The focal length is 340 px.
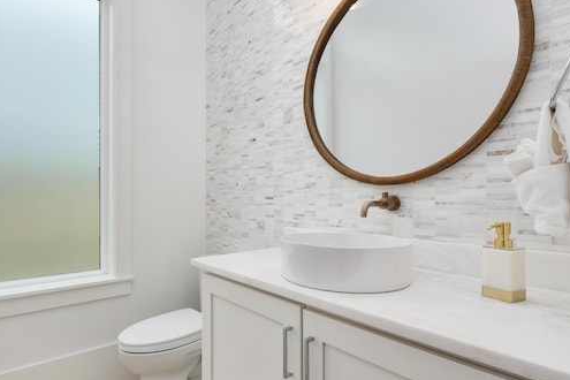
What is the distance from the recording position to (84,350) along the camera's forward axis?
5.40 ft

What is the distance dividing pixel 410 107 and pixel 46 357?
1.99m

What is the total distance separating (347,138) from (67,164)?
1.50m

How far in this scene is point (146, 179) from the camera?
1939mm

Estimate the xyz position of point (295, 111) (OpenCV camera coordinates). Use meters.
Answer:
(0.04, -0.37, 1.60)

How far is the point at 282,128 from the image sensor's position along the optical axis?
165 centimetres

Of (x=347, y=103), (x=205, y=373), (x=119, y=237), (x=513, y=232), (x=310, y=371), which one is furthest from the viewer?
(x=119, y=237)

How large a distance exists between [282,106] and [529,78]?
0.96 m

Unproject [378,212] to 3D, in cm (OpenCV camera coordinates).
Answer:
(33, 8, 125)

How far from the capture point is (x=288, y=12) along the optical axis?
1636mm

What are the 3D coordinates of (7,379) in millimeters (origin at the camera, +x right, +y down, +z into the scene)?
(-1291, 881, 1403)

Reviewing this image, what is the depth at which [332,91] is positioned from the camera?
144cm

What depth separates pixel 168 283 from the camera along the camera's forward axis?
2.00 m

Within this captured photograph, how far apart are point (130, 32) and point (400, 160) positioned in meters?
1.65

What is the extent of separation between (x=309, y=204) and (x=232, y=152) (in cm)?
69

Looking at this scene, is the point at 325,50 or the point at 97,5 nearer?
the point at 325,50

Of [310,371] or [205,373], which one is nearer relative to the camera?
[310,371]

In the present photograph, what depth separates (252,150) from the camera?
1.82 metres

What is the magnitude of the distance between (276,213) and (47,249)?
124 centimetres

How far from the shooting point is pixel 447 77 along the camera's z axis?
1133 mm

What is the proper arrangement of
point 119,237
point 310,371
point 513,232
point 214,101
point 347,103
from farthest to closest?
point 214,101 → point 119,237 → point 347,103 → point 513,232 → point 310,371

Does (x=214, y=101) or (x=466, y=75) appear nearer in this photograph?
(x=466, y=75)

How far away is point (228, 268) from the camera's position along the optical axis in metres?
1.04
